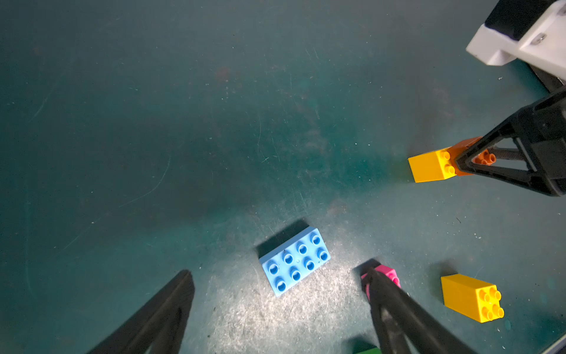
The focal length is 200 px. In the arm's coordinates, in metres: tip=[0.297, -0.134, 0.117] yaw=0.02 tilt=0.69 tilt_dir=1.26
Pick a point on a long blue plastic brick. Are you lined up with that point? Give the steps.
Long blue plastic brick: pixel (301, 255)
Spot straight below the gripper: (253, 247)
Error right in the image: about 0.043 m
Error up in the image: about -0.005 m
Image right, in the arm's axes = (cos(yaw), sin(yaw)) = (cos(0.02), sin(0.02)) = (1.000, 0.020)
Image up, in the arm's axes = (-sin(yaw), cos(yaw)) = (-0.020, 1.000)
Move = error right * image right + error up * image up = 0.043 * (1.000, 0.020) + (-0.005) * (-0.020, 1.000) = (0.043, -0.004) m
Goal = tip + move = (0.297, -0.134) + (0.043, -0.004) = (0.340, -0.138) m
Distance to move = sqrt(0.043^2 + (-0.004)^2) = 0.043 m
Lined up (within 0.02 m)? 0.043 >= 0.02, so no
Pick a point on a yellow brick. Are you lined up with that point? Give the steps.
Yellow brick: pixel (472, 296)
Spot straight below the gripper: (253, 247)
Error right in the image: about 0.234 m
Error up in the image: about -0.054 m
Image right, in the arm's axes = (cos(yaw), sin(yaw)) = (cos(0.02), sin(0.02)) = (1.000, 0.020)
Image up, in the arm's axes = (-sin(yaw), cos(yaw)) = (-0.020, 1.000)
Move = error right * image right + error up * image up = 0.234 * (1.000, 0.020) + (-0.054) * (-0.020, 1.000) = (0.235, -0.049) m
Goal = tip + move = (0.297, -0.134) + (0.235, -0.049) = (0.532, -0.183) m
Distance to move = sqrt(0.235^2 + (-0.049)^2) = 0.240 m
Lined up (within 0.02 m)? 0.240 >= 0.02, so no
